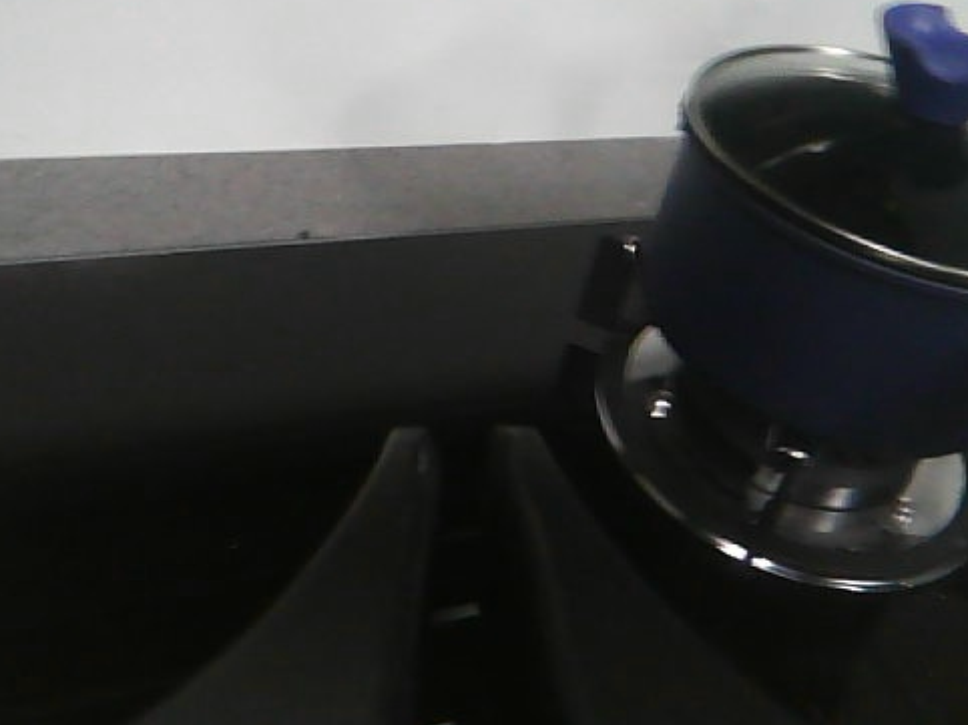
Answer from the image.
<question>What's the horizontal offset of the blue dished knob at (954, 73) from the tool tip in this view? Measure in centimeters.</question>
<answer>16.9 cm to the right</answer>
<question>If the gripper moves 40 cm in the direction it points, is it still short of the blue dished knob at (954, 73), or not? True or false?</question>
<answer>false</answer>
